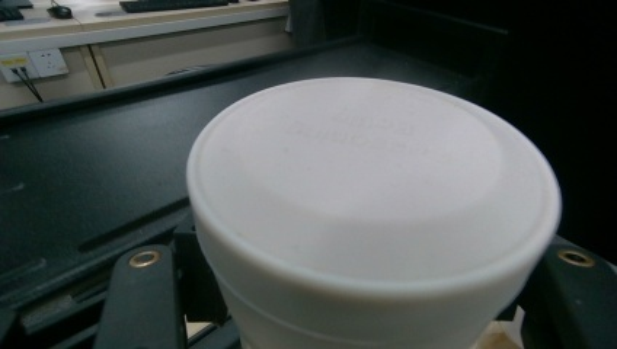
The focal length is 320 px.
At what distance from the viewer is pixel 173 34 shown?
1.527 metres

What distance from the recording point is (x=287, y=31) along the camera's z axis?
6.276ft

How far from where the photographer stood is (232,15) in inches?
65.82

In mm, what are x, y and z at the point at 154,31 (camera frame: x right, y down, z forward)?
(-708, -665, 1456)

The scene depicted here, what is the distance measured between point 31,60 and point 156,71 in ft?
1.547

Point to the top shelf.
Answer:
[86,167]

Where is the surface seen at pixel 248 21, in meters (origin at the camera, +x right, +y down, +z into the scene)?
(-0.328, -0.852, 1.747)

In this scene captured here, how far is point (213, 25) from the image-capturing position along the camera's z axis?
1.625 metres

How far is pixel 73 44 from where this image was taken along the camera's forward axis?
128.5cm

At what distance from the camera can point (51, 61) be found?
1.264m

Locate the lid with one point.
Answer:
(376, 181)

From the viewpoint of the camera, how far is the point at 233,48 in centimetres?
175.6

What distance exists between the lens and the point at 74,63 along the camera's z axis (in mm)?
1320

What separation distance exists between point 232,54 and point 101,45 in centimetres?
63.7

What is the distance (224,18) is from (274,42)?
1.142 feet
